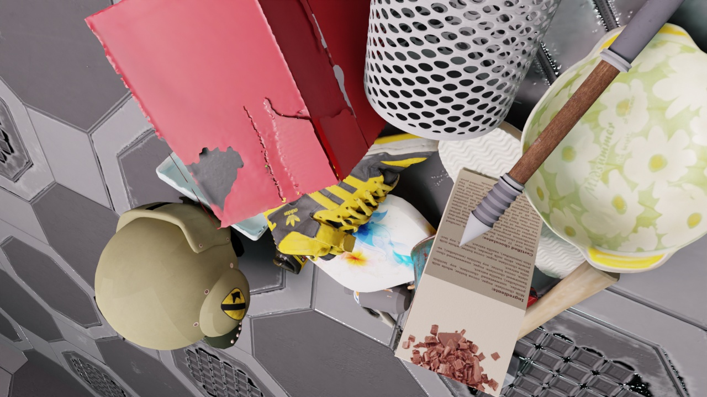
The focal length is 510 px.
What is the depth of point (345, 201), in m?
0.549
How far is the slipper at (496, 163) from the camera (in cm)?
57.6
